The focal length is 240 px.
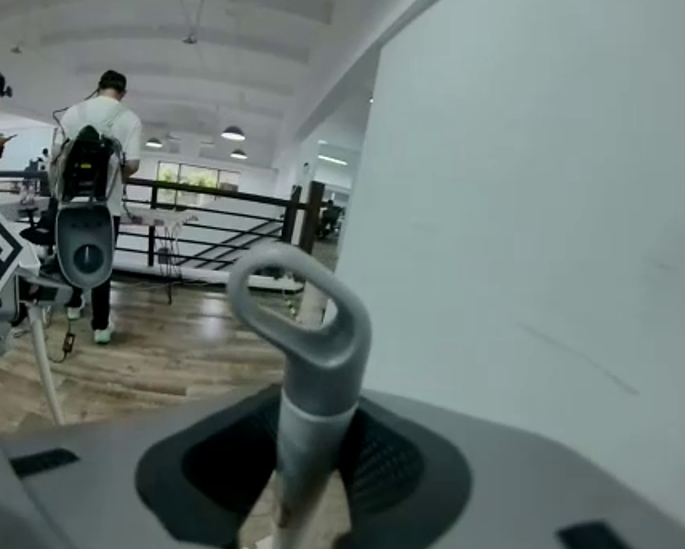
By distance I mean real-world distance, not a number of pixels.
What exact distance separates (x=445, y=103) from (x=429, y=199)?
358mm

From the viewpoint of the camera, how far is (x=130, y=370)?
990mm

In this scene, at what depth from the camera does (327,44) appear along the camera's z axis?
214.6 centimetres

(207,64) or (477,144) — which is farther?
(207,64)

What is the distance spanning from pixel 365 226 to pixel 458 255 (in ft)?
2.012

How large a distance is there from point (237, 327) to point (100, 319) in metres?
0.980

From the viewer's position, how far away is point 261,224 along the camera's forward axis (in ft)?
8.338

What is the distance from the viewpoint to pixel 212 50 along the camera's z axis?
2805mm

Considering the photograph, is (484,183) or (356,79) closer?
(484,183)

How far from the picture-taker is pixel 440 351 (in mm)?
703

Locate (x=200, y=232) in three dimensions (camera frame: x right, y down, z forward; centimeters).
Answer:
(-148.8, -43.7, 226.2)

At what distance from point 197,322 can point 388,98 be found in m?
1.949

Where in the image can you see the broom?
(304, 364)

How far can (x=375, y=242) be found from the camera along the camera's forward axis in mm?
1123

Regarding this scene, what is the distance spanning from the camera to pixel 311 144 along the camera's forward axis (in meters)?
4.053

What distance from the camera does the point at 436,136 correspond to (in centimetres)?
78.0

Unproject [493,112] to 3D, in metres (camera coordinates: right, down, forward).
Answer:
(0.441, -0.447, 0.558)

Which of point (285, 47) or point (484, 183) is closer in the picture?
point (484, 183)
